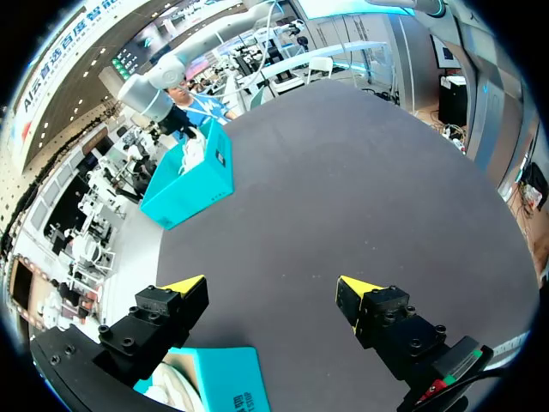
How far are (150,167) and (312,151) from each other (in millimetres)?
1403

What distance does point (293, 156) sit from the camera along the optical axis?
0.507 m

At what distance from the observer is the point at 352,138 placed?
0.450 meters

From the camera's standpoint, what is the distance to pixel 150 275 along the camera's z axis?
1.866 metres

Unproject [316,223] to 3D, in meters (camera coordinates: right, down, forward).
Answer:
(0.088, 0.026, 0.354)

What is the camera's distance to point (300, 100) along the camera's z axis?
743 mm

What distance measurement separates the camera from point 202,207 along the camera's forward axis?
1.768ft

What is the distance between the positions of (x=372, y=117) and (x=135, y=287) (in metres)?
3.040

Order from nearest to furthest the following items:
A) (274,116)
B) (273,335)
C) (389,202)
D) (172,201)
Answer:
(273,335), (389,202), (172,201), (274,116)

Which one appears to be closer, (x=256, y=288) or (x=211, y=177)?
(x=256, y=288)

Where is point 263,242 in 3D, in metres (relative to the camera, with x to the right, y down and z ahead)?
(-0.019, 0.068, 0.382)

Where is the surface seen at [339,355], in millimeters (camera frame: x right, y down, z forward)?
(102, 222, 197)

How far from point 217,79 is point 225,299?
569.6 cm

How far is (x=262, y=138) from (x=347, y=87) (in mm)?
498

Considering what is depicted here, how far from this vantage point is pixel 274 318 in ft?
0.913

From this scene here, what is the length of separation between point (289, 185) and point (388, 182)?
0.777 ft

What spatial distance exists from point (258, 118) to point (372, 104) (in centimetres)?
52.5

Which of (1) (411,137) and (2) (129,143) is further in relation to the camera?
(2) (129,143)

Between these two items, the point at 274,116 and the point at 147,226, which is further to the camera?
the point at 147,226

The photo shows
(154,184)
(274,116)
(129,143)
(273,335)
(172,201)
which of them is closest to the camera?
(273,335)

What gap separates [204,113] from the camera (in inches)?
47.24

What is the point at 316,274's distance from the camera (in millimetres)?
297

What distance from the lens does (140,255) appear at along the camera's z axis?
2240mm
